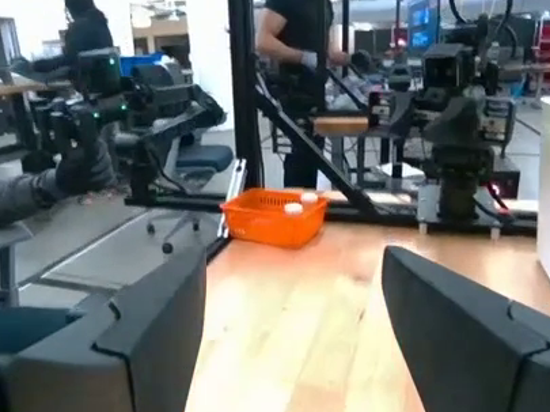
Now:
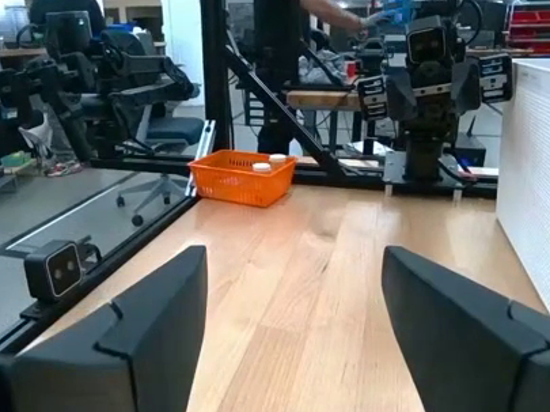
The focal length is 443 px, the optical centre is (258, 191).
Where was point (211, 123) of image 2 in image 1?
[241, 161]
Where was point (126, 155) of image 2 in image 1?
[159, 194]
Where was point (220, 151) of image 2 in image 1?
[251, 190]
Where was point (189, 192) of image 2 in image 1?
[221, 233]
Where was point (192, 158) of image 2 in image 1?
[223, 196]
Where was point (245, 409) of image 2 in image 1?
out of view
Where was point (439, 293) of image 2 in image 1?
on the gripper
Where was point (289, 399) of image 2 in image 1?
out of view
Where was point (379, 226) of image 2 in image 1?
hidden
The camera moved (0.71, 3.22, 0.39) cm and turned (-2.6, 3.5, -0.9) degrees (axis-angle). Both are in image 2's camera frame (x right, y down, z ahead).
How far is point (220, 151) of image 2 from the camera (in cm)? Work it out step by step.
Same point in image 1: (251, 190)
Lens distortion: small
Corrected for the turn = (251, 190) rotated by (2.6, -3.5, 0.9) degrees = (224, 170)
Shift in y = 170 − 151 = 19 px
Pixels from centre = 170 − 191 = -21 px
Depth = (focal length × move down − pixels from centre × move ahead) ÷ shift = (443 × 3.22 − (-21) × 0.39) ÷ 19 = (1426.46 − (-8.19)) ÷ 19 = 1434.65 ÷ 19 = 75.5 cm
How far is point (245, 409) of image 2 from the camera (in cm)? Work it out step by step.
Same point in image 1: out of view, so can't triangulate
Depth ≈ 29.4 cm
